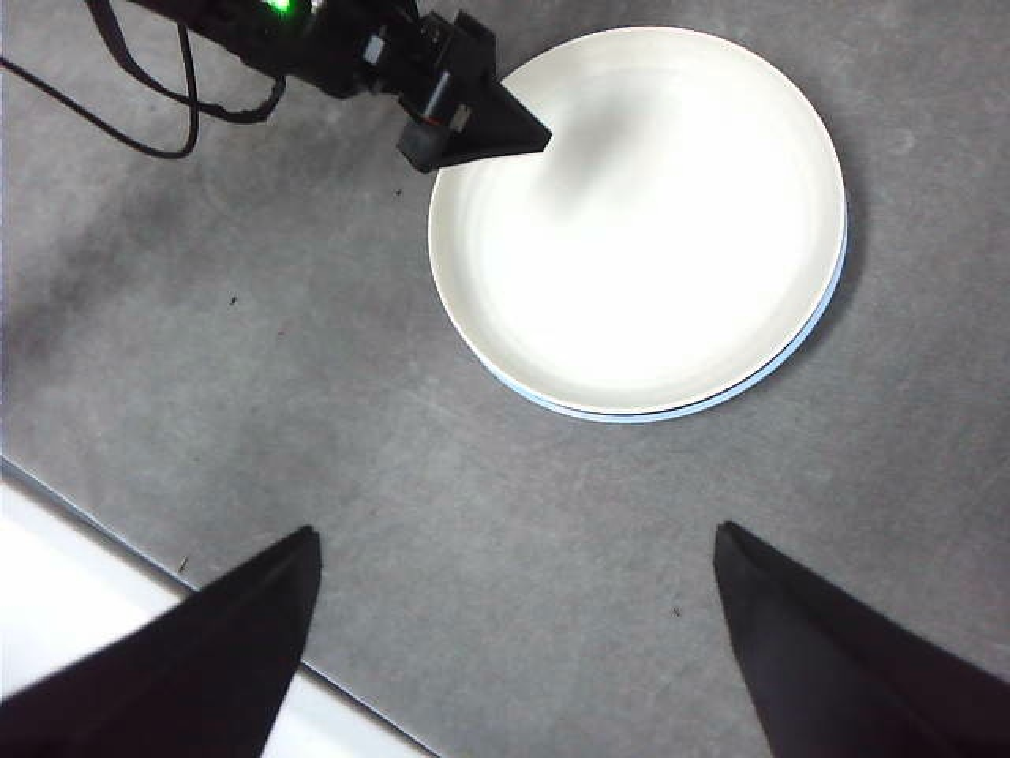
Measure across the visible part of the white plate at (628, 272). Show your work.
Actual span ≈ 21.1 cm
Edge pixels: (430, 224), (845, 224)
Span in pixels = 845 - 430 = 415 px
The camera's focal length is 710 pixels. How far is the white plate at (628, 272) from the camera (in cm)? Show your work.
Depth = focal length × actual span / span in pixels = 710 × 21.1 / 415 = 36.1 cm
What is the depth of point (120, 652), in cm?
8.2
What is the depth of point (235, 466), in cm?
40.7
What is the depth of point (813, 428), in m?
0.333
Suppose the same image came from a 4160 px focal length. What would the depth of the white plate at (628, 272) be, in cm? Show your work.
Depth = focal length × actual span / span in pixels = 4160 × 21.1 / 415 = 211.5 cm
